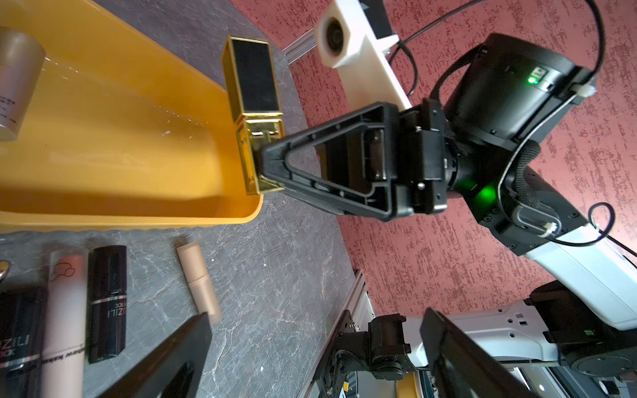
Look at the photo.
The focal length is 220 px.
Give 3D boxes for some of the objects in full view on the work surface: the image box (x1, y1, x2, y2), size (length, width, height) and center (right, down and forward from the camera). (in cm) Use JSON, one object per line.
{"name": "black lipstick tube", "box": [89, 245, 127, 364], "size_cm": [7.4, 1.7, 2.0], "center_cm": [-16.4, 7.3, 17.0]}

